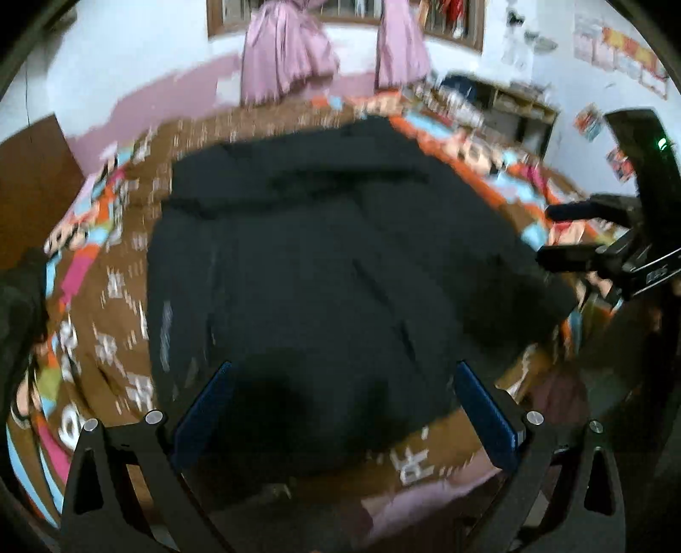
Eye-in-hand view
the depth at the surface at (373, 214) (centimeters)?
About 26.9 cm.
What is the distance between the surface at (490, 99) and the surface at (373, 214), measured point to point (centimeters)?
About 157.0 cm apart.
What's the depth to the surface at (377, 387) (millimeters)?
Close to 157 mm.
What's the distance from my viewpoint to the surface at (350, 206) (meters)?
Close to 0.282 m.
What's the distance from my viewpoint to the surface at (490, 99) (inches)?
Close to 42.0 in.
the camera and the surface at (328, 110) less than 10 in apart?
No
